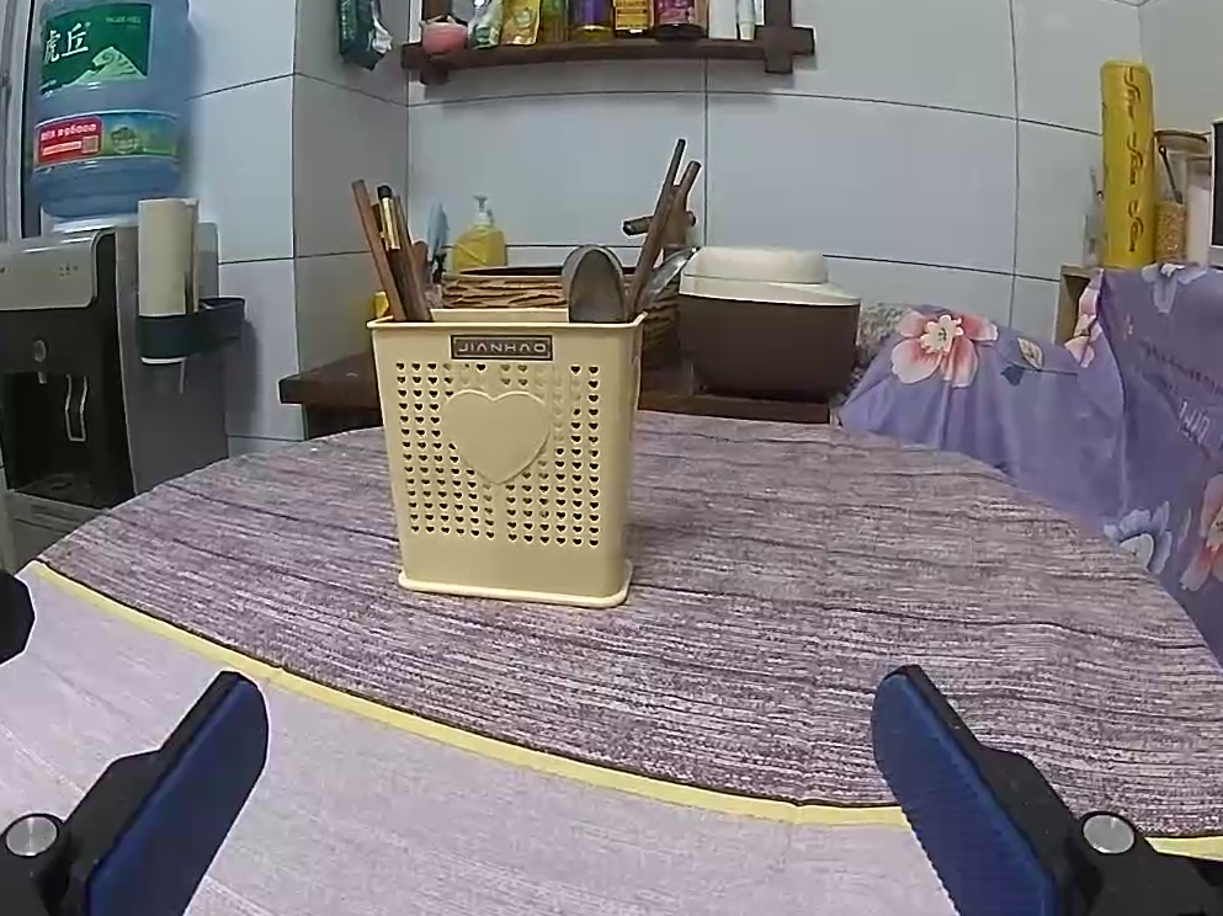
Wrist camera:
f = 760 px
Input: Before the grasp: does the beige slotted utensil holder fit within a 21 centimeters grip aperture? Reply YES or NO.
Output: YES.
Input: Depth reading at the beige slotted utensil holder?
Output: 38.2 centimeters.
